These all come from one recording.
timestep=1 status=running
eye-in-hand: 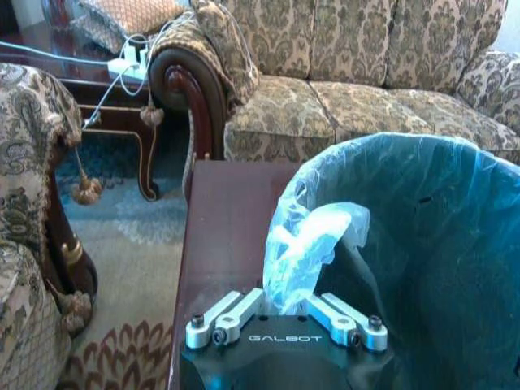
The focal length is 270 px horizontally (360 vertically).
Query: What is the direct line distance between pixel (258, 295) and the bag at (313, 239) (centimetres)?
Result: Approximately 4.7 cm
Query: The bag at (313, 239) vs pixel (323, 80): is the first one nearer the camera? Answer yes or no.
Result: Yes
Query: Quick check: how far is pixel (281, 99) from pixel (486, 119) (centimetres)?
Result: Approximately 117.1 cm
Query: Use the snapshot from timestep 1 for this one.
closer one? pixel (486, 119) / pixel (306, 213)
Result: Pixel (306, 213)
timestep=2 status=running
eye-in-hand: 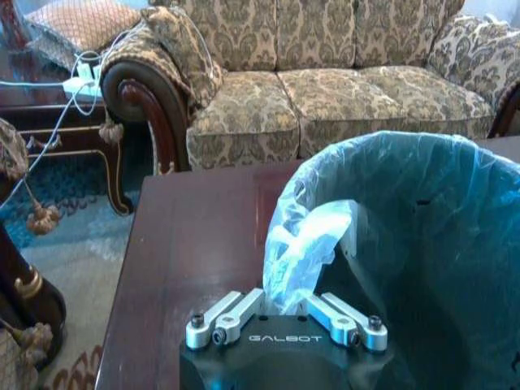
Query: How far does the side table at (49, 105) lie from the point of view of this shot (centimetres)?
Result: Approximately 114.7 cm
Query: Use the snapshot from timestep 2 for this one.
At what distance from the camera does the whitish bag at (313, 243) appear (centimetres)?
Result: Approximately 18.6 cm
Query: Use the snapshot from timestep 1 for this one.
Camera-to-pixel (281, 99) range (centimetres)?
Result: Approximately 133.8 cm
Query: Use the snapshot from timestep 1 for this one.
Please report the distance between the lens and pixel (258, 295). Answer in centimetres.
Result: Approximately 17.7 cm
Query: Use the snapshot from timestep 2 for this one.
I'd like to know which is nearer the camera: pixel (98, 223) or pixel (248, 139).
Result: Pixel (248, 139)
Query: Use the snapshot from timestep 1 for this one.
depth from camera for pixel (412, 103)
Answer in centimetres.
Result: Approximately 159.3 cm
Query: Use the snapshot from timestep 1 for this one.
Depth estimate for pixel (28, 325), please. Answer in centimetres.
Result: Approximately 56.8 cm
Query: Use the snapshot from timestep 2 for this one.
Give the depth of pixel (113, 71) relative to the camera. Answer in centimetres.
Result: Approximately 105.5 cm
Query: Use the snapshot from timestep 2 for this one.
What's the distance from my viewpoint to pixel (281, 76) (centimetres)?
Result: Approximately 159.0 cm
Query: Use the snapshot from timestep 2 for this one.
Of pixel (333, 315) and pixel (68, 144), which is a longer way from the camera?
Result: Pixel (68, 144)
